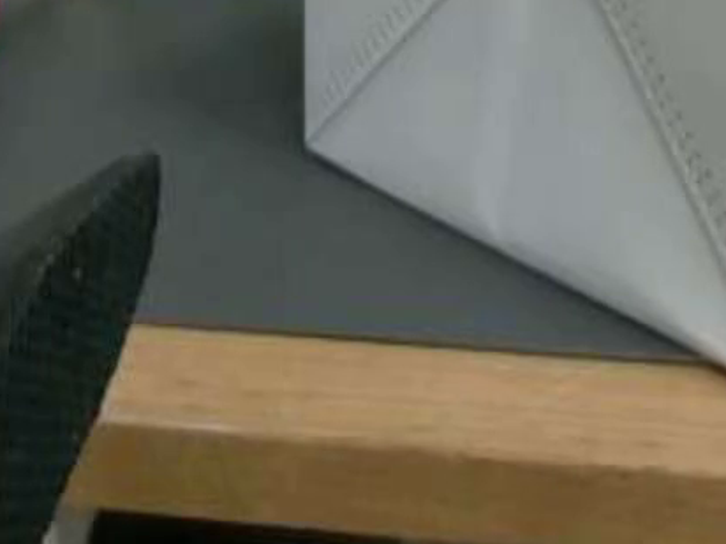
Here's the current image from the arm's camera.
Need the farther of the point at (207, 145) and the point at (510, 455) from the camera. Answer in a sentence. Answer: Of the two, the point at (207, 145) and the point at (510, 455), the farther is the point at (207, 145).
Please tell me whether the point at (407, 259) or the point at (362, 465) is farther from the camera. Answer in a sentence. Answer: Of the point at (407, 259) and the point at (362, 465), the more remote from the camera is the point at (407, 259).
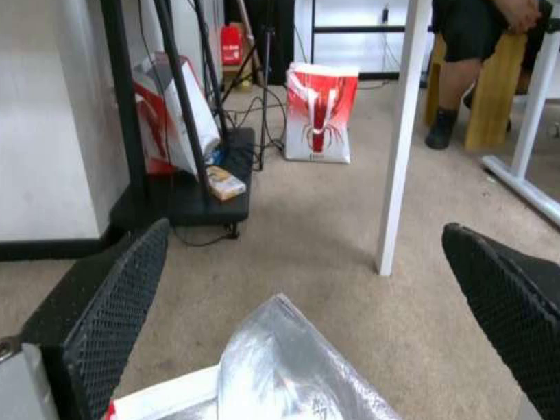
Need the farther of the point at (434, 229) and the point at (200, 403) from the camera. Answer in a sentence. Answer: Of the two, the point at (434, 229) and the point at (200, 403), the farther is the point at (434, 229).
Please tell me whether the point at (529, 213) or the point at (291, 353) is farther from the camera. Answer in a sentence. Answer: Of the point at (529, 213) and the point at (291, 353), the more remote from the camera is the point at (529, 213).
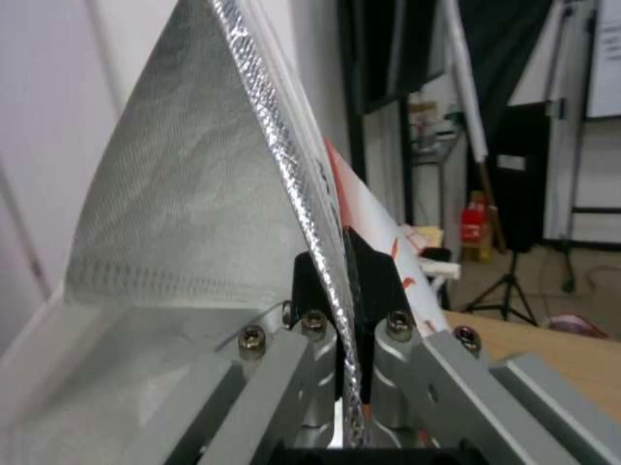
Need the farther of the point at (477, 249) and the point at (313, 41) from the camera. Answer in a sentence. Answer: Of the two, the point at (477, 249) and the point at (313, 41), the farther is the point at (477, 249).
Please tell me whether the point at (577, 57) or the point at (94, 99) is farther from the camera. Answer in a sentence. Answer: Of the point at (577, 57) and the point at (94, 99), the more remote from the camera is the point at (577, 57).
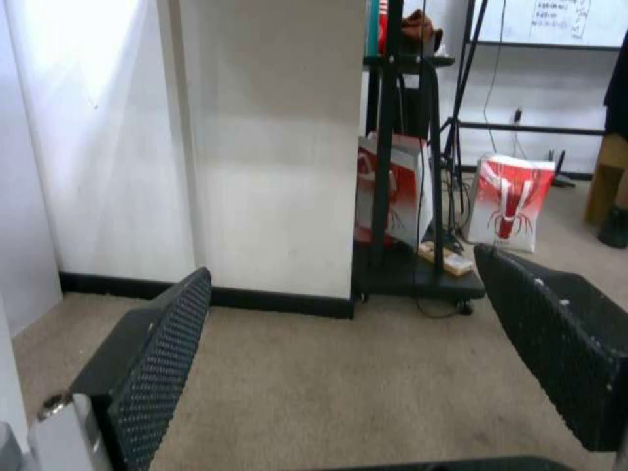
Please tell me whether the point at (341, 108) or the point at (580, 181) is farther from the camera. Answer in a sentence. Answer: Of the point at (341, 108) and the point at (580, 181), the more remote from the camera is the point at (580, 181).
